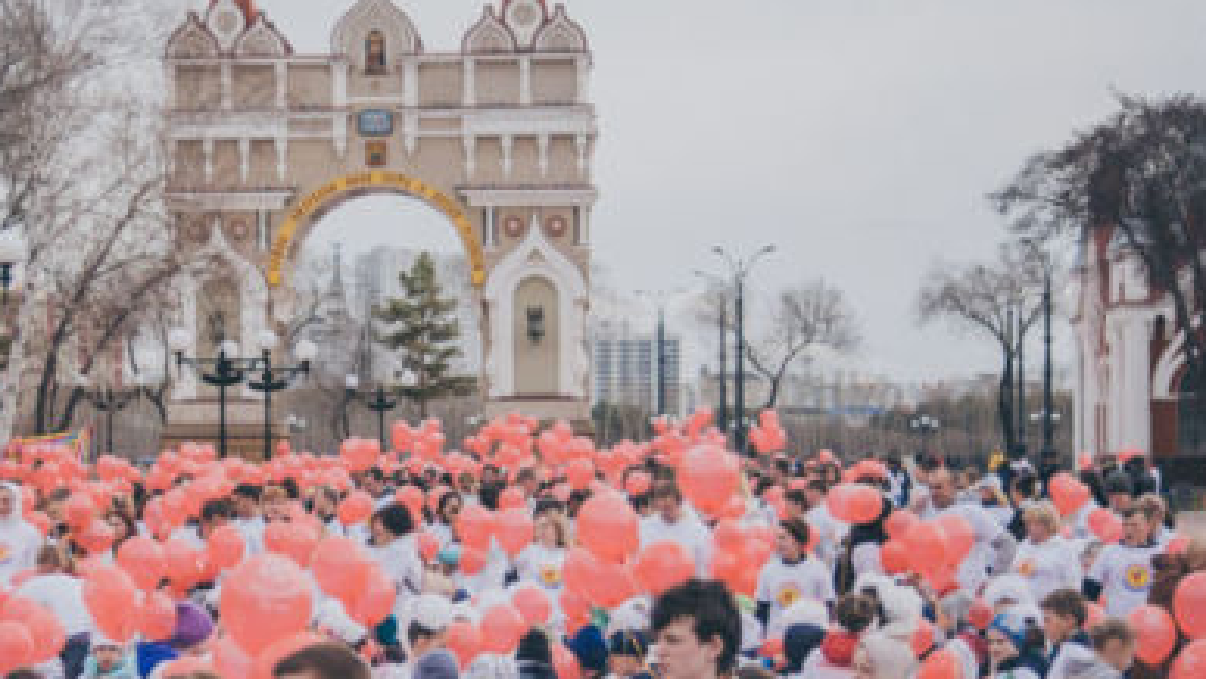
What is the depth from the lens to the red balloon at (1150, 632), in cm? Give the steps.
Edge pixels: (1153, 604), (1153, 668)
Real size across the view ≈ 35.1 cm
Apparent size = 668 - 604 = 64 px
Focal length ≈ 1880 px
Distance from the camera = focal length · real size / apparent size = 1880 · 35.1 / 64 = 1031.1 cm
